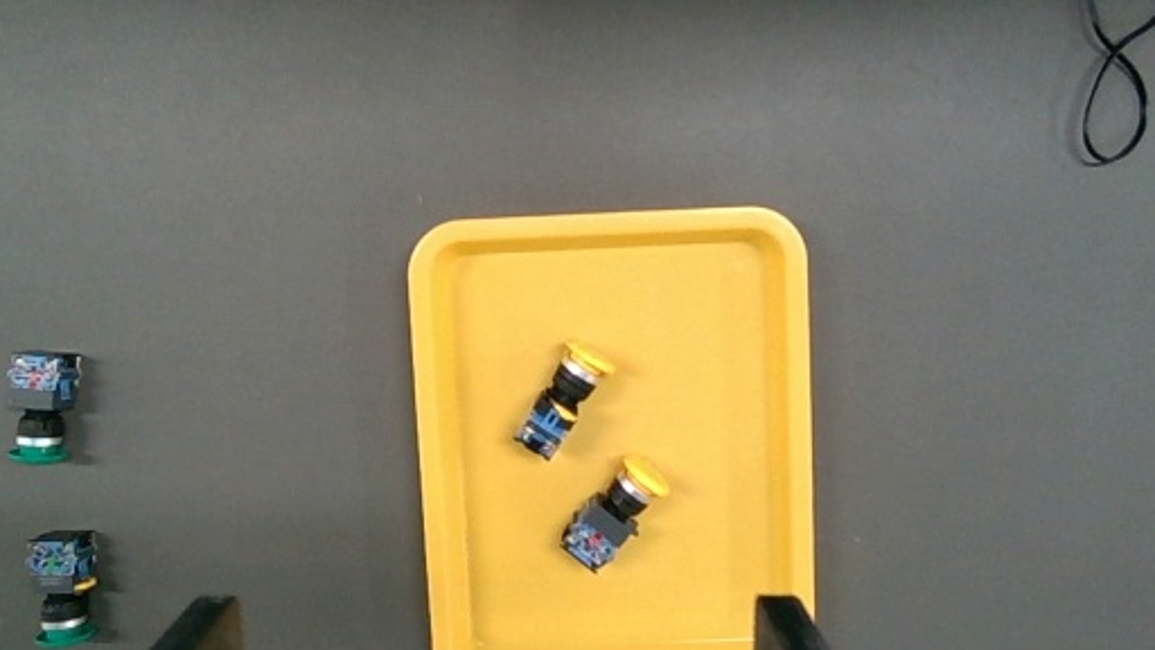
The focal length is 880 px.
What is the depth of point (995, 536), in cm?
61.7
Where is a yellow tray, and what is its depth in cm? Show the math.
Pixel: (691, 294)
Edge pixels: (422, 463), (811, 445)
Size in the image = sqrt((811 - 422)**2 + (463 - 445)**2) = 389 px
Real size ~ 26.7 cm
Distance from the camera = focal length * real size / size in the image = 880 * 26.7 / 389 = 60.4 cm
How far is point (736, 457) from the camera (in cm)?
62.0
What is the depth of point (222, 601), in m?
0.15
